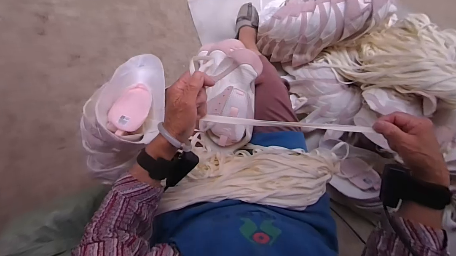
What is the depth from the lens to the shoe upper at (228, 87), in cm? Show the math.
Opposite edges: (226, 39), (233, 145)
Actual size across the line of sight ≈ 24.1 cm
Apparent size = √((233 - 226)² + (145 - 39)²) = 106 px
Focal length ≈ 250 px
Depth = focal length · actual size / apparent size = 250 · 24.1 / 106 = 56.8 cm
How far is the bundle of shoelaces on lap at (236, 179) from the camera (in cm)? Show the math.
Opposite edges: (162, 194), (326, 188)
Actual size across the line of sight ≈ 35.4 cm
Apparent size = √((326 - 162)² + (194 - 188)²) = 164 px
Depth = focal length · actual size / apparent size = 250 · 35.4 / 164 = 54.0 cm
